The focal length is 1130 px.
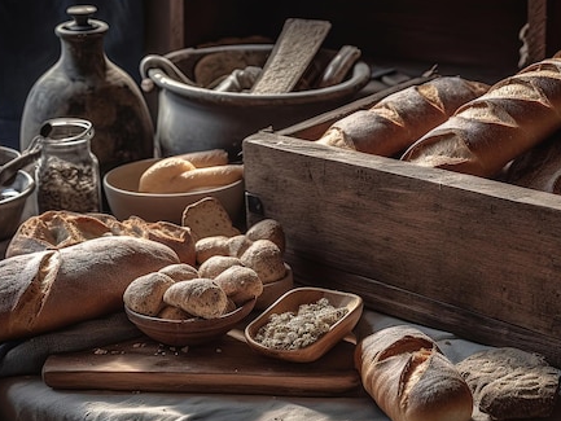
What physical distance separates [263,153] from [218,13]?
784 mm

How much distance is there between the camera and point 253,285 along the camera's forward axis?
1411 mm

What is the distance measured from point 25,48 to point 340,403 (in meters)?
1.41

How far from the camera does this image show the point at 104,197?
2044 mm

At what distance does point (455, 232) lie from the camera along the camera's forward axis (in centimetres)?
142

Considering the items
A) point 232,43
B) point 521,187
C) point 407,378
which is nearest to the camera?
point 407,378

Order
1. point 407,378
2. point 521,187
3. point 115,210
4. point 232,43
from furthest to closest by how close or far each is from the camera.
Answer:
point 232,43, point 115,210, point 521,187, point 407,378

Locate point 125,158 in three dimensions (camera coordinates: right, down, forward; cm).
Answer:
(-27, -9, 196)

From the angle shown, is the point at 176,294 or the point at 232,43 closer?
the point at 176,294

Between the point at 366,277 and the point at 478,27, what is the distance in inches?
35.3

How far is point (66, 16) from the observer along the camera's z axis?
2429 mm

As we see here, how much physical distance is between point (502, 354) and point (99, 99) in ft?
2.93

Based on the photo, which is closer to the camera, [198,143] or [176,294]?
[176,294]

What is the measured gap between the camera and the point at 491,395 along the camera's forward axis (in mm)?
1246

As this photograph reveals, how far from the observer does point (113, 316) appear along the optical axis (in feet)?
4.72

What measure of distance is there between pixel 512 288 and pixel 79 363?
1.75 ft

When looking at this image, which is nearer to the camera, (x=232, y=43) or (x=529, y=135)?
(x=529, y=135)

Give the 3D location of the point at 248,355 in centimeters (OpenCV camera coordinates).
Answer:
(-4, 18, 138)

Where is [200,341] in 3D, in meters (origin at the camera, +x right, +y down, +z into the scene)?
(-0.10, 0.16, 1.39)

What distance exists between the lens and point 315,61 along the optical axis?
2076 mm

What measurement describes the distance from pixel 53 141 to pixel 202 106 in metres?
0.25

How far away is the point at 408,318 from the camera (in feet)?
4.94

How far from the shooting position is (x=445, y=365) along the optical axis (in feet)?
4.01
